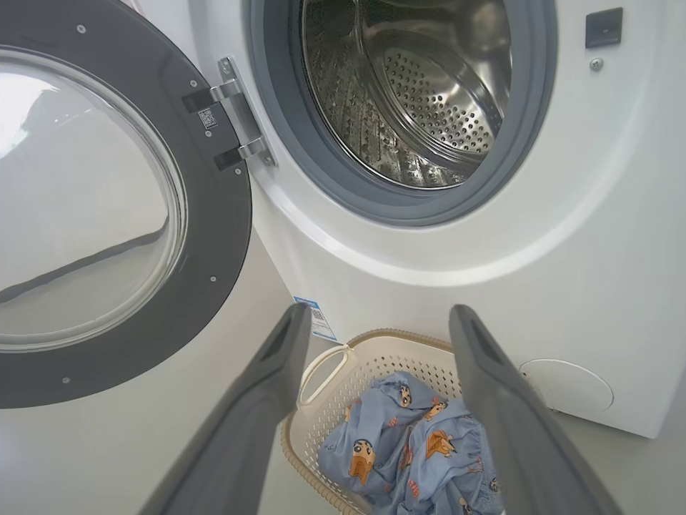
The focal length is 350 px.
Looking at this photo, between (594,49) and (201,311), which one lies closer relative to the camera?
(594,49)

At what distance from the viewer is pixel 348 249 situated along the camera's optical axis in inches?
20.66

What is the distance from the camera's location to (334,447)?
44.2 centimetres

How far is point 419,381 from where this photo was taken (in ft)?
1.59

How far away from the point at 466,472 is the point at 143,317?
1.437 ft

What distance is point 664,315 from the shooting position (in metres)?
0.29

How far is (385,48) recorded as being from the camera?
0.69 meters

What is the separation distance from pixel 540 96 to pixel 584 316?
8.51 inches

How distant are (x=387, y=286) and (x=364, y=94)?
1.403ft

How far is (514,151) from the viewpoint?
0.31 m

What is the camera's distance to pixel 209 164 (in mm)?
470

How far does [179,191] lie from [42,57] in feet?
0.56

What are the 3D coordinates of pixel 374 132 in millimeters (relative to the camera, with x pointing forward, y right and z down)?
(702, 61, -241)

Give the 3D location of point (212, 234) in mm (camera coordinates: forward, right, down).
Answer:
(493, -177, -29)

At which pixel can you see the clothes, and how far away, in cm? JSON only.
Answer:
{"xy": [399, 436], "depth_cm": 42.7}

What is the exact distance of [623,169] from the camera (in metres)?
0.25

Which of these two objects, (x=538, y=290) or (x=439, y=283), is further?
(x=439, y=283)

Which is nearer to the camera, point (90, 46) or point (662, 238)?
point (662, 238)
